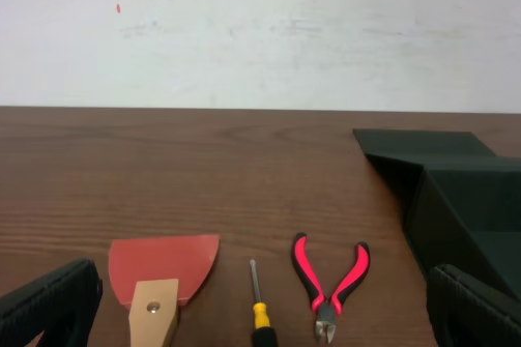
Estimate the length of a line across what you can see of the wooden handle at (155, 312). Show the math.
True size ≈ 3.4 cm
Endpoints: (129, 312), (176, 312)
Size in pixels = 176 − 129 = 47 px
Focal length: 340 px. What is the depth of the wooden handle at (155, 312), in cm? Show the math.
Depth = focal length × true size ÷ size in pixels = 340 × 3.4 ÷ 47 = 24.6 cm
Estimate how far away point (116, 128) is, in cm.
55.5
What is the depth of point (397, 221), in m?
0.374
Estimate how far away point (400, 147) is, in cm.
51.1
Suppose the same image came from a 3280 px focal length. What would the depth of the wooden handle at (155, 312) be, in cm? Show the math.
Depth = focal length × true size ÷ size in pixels = 3280 × 3.4 ÷ 47 = 237.3 cm
